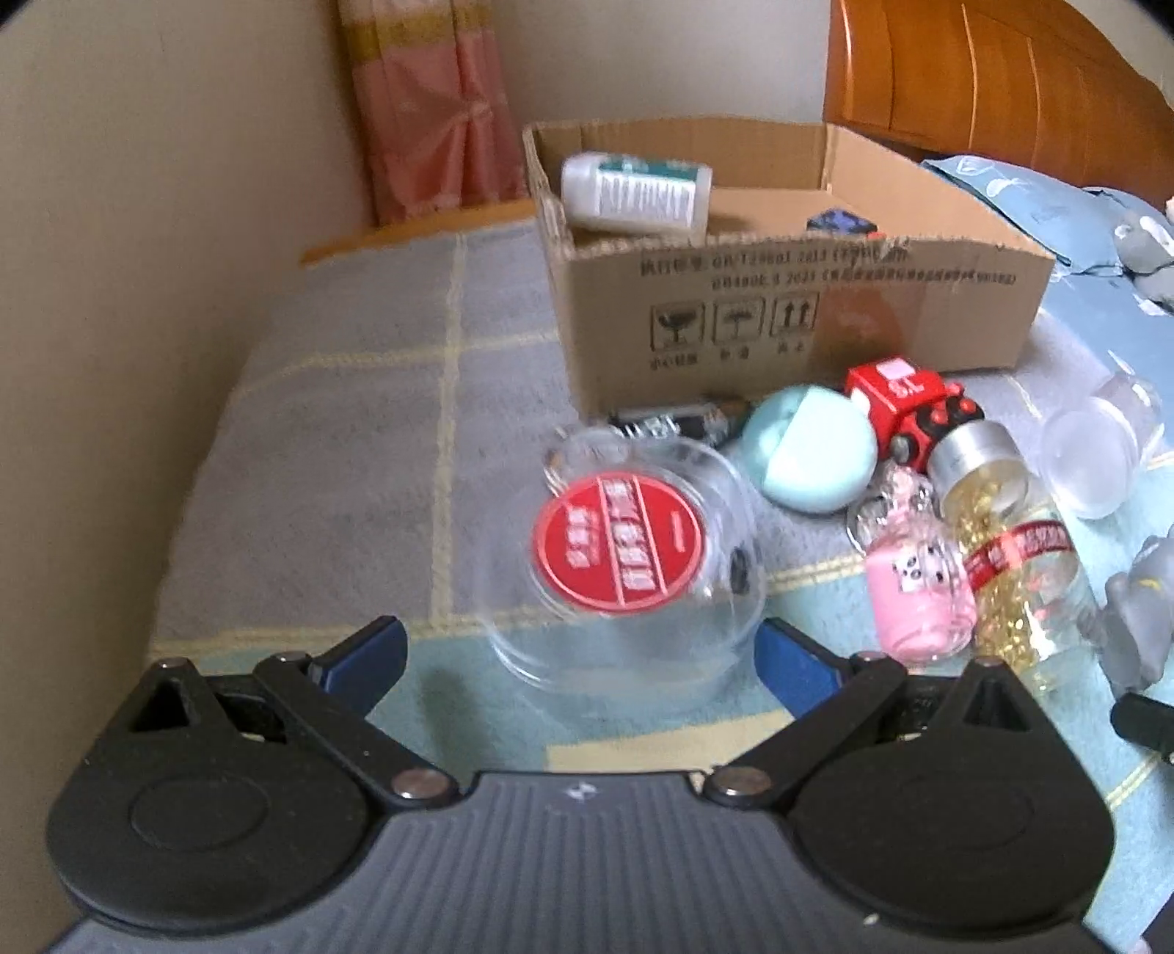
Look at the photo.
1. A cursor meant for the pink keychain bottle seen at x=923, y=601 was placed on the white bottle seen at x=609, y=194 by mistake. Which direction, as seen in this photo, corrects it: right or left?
Right.
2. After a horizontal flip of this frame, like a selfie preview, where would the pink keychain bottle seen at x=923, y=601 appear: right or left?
Left.
